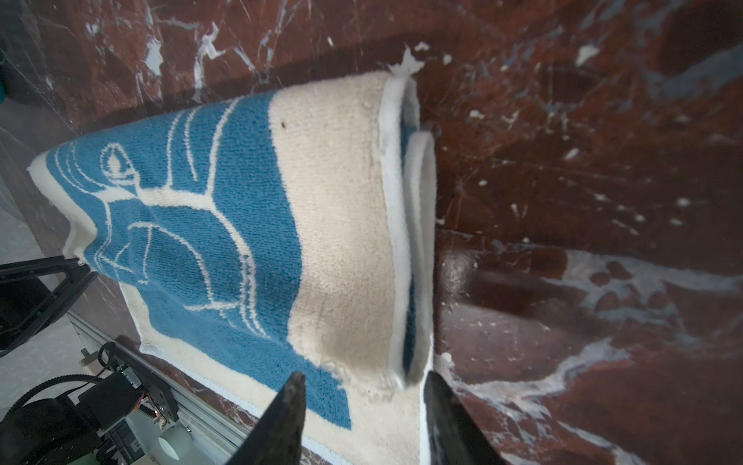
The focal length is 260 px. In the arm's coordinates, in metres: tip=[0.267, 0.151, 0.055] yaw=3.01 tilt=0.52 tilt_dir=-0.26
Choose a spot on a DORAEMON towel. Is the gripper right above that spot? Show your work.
DORAEMON towel: pixel (251, 209)
Going straight down, the gripper lands at: (404, 308)
Offset right in the image: about -0.067 m
Offset up in the image: about 0.046 m
Image right, in the arm's axes = (cos(yaw), sin(yaw)) = (cos(3.01), sin(3.01)) = (-0.991, 0.131)
Image up, in the arm's axes = (-sin(yaw), cos(yaw)) = (-0.131, -0.991)
Move = offset right * image right + offset up * image up = -0.067 * (-0.991, 0.131) + 0.046 * (-0.131, -0.991) = (0.060, -0.054) m
Goal = tip + move = (0.267, 0.151) + (0.060, -0.054) = (0.327, 0.097) m
Length of the move = sqrt(0.060^2 + (-0.054)^2) = 0.081 m
Lined up (within 0.02 m)? 0.081 >= 0.02, so no
